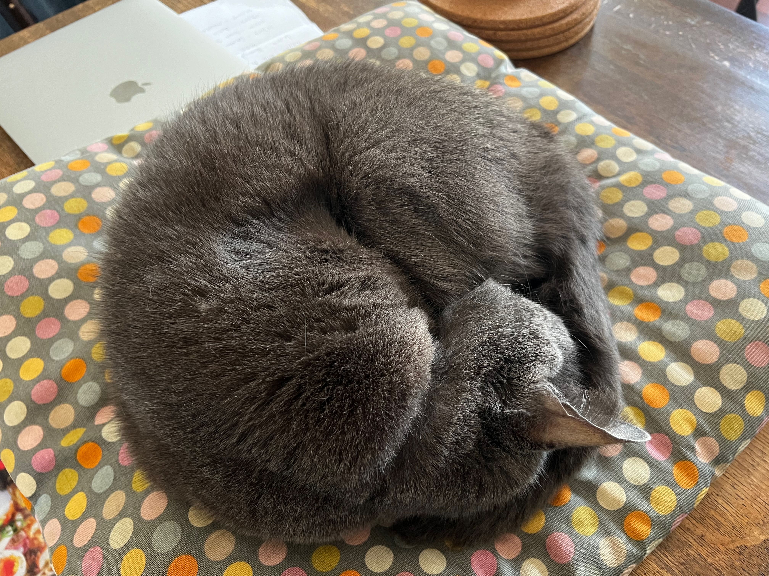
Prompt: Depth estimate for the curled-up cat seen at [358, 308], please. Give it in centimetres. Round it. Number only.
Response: 49

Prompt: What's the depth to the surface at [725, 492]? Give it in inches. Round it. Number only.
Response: 21

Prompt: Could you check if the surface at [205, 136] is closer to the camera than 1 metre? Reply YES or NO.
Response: YES

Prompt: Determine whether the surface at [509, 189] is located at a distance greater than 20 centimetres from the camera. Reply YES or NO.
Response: YES

